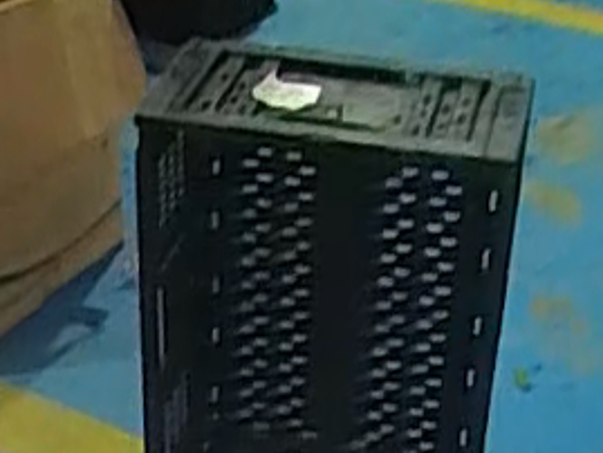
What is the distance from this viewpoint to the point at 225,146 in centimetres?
153.6

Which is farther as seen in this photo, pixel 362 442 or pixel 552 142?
pixel 552 142

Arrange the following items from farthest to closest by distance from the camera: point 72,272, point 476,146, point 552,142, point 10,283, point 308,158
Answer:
point 552,142 > point 72,272 > point 10,283 > point 308,158 > point 476,146

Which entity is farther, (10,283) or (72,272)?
(72,272)

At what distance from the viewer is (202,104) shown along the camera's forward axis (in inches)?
57.43

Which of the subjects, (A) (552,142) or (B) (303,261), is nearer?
(B) (303,261)

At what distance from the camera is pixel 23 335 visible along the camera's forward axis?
6.749 ft

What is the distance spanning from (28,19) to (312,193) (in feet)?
1.686

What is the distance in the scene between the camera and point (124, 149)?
225.8 centimetres

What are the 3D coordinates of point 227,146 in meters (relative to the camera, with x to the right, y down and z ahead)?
(-0.083, -0.089, 1.535)

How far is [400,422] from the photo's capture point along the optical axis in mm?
1824

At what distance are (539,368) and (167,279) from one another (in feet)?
2.300

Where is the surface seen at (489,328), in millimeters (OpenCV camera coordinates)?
(227, 124, 1688)

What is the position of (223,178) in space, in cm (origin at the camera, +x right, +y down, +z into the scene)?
(-9.1, -5.6, 159.8)

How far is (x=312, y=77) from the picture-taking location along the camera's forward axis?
1.467 metres

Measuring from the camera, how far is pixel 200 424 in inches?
71.47

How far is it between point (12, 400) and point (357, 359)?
1.661 ft

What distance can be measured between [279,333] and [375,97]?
42.3 centimetres

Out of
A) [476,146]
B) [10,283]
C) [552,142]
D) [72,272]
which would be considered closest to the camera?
[476,146]

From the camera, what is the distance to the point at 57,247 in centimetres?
222.2

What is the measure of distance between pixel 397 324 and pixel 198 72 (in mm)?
456

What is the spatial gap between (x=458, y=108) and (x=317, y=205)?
0.844 ft

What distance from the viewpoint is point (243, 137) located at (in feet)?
4.979
